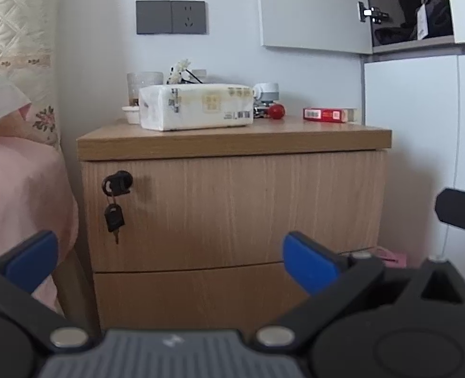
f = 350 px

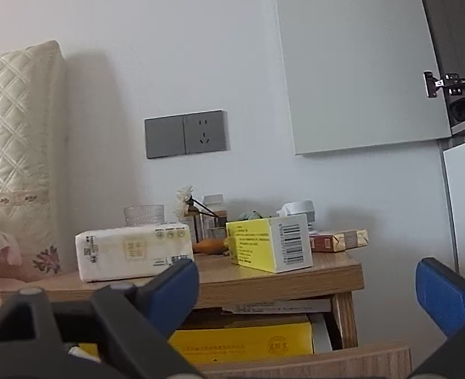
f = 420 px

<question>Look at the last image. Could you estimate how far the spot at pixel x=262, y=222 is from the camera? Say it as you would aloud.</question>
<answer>Sixteen inches</answer>
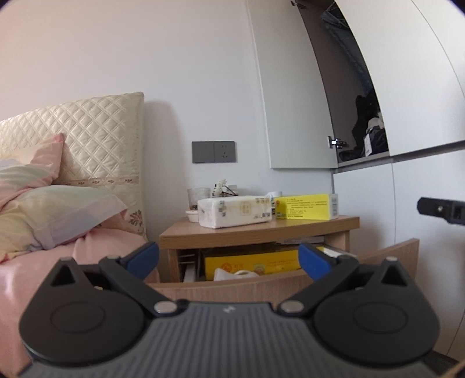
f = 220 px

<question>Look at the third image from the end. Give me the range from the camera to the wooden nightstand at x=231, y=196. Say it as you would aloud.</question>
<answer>Seventeen inches</answer>
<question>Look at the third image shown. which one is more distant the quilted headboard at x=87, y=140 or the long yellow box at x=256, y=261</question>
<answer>The quilted headboard</answer>
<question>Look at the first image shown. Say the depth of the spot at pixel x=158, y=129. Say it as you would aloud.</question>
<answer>Seventeen inches</answer>
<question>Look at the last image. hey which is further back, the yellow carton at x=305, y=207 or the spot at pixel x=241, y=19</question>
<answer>The spot at pixel x=241, y=19</answer>
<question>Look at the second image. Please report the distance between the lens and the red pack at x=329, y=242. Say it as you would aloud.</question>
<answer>Twenty inches</answer>
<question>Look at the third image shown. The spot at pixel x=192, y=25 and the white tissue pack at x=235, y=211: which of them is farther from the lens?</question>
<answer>The spot at pixel x=192, y=25</answer>
